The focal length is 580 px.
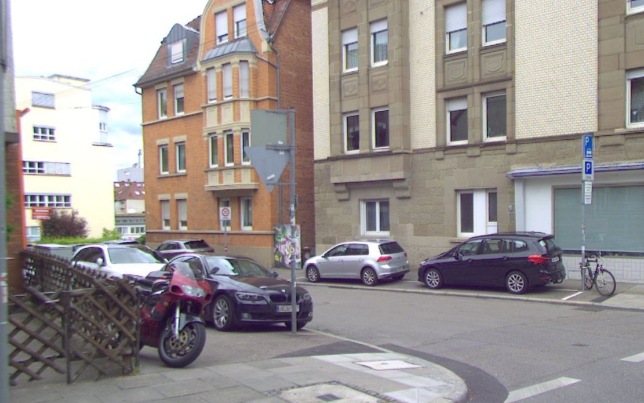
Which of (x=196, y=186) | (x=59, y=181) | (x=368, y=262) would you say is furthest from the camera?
(x=59, y=181)

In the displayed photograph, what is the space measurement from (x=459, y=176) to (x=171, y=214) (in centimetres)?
1898

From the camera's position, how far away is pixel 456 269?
16876 millimetres

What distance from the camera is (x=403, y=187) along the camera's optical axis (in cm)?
2196

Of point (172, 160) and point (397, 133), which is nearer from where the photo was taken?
point (397, 133)

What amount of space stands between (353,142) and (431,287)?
8.93 meters

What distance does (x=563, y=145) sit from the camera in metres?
17.8

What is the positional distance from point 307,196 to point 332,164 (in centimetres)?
557

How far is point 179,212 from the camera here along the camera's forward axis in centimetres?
3348

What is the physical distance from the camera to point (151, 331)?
695 centimetres

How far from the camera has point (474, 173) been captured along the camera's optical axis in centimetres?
2005

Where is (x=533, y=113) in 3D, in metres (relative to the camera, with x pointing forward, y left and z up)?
(18.52, -6.94, 2.77)

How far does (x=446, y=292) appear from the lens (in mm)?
16776

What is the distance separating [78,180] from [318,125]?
173ft

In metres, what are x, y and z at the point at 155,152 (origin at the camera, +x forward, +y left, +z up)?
(34.75, 9.64, 2.74)

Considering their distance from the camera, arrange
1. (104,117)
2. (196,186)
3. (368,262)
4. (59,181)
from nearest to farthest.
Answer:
(368,262) < (196,186) < (59,181) < (104,117)

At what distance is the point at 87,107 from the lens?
71.1 meters

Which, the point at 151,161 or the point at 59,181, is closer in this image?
the point at 151,161

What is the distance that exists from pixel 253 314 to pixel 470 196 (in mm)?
12666

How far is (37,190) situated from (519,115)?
61.1 metres

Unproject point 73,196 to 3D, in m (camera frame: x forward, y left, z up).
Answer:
(69.51, 28.62, 0.50)

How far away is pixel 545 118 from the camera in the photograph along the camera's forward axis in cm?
1824

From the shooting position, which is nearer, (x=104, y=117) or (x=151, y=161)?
(x=151, y=161)
